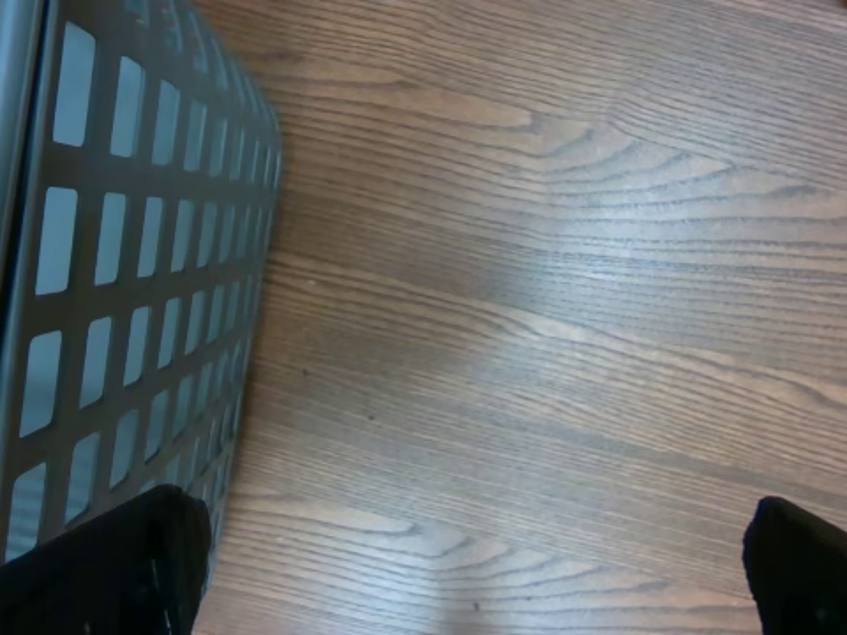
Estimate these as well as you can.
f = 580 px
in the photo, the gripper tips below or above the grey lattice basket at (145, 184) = below
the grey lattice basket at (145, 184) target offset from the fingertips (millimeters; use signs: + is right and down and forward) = (-98, -33, 101)
